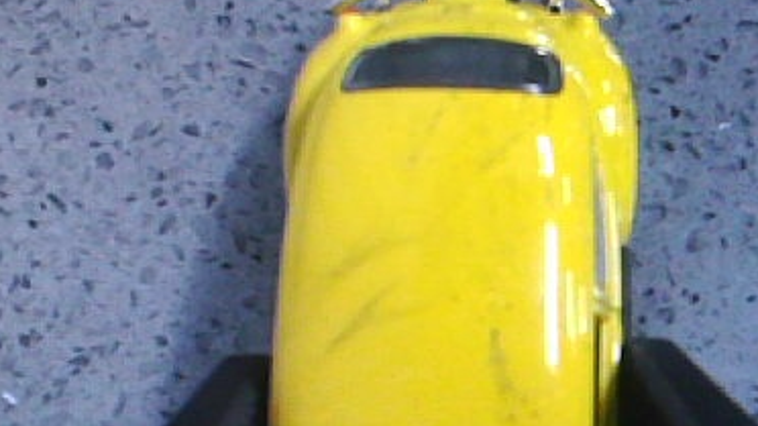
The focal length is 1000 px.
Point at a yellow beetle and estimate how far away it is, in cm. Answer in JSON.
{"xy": [461, 145], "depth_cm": 10.6}
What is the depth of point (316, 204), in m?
0.11
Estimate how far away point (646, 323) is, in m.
0.15
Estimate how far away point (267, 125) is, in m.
0.16
